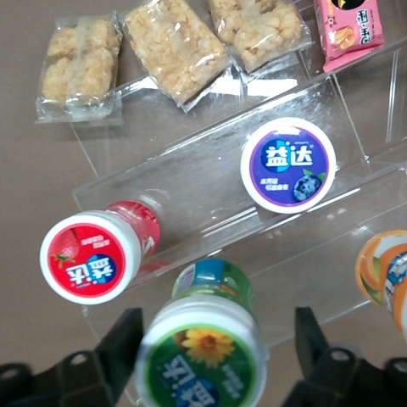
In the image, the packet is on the right.
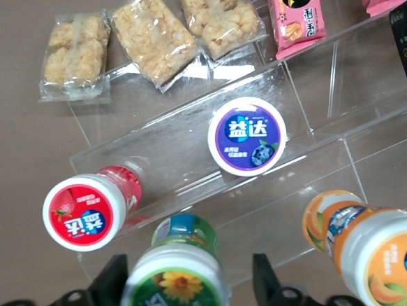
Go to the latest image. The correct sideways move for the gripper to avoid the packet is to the left.
